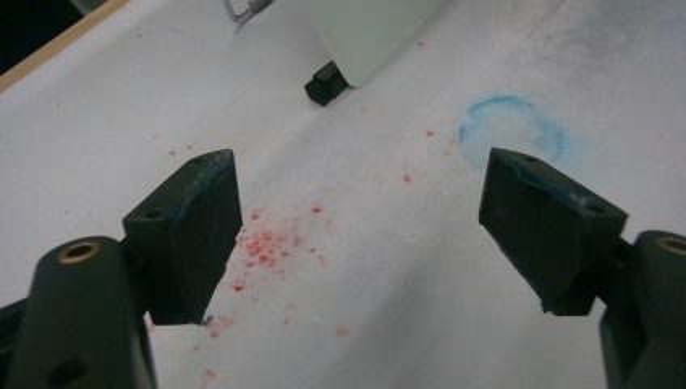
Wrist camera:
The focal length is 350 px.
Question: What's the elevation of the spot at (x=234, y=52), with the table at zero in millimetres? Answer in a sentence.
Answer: Its height is 0 mm.

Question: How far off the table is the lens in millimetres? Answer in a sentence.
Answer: It's 141 mm up.

